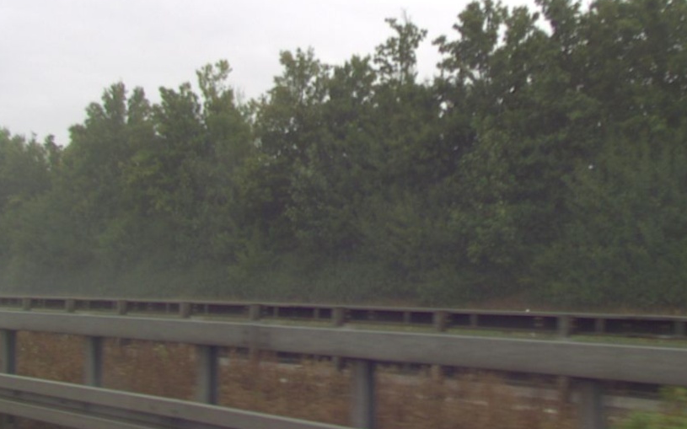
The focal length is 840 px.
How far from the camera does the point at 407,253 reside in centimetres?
3480

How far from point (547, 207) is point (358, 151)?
10.4 metres

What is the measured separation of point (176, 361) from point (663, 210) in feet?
78.8

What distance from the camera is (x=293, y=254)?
138ft

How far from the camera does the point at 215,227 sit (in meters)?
44.5

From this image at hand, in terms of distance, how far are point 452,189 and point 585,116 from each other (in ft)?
21.4

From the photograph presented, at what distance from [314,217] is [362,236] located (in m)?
2.87

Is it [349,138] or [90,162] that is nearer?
[349,138]

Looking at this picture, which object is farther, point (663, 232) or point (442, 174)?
point (442, 174)

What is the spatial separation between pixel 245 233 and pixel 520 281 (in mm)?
16945

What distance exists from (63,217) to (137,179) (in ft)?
32.1

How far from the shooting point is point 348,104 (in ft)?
141

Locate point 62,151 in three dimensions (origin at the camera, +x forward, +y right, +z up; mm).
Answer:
(64600, -21459, 4685)

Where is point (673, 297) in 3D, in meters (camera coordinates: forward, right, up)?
(27.83, 10.97, -2.71)

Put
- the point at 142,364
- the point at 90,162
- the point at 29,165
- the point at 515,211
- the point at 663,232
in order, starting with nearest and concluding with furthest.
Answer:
the point at 142,364
the point at 663,232
the point at 515,211
the point at 90,162
the point at 29,165

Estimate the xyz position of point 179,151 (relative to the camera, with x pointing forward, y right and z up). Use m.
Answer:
(48.25, -9.40, 3.48)

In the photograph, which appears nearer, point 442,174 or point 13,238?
point 442,174

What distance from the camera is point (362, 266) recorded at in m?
38.0

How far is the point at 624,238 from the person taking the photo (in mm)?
29116

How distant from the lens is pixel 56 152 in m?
63.3

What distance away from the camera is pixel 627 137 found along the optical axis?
30.8 meters

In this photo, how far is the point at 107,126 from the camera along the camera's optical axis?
57773 millimetres

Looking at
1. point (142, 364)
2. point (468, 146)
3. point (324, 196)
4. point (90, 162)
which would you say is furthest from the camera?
point (90, 162)
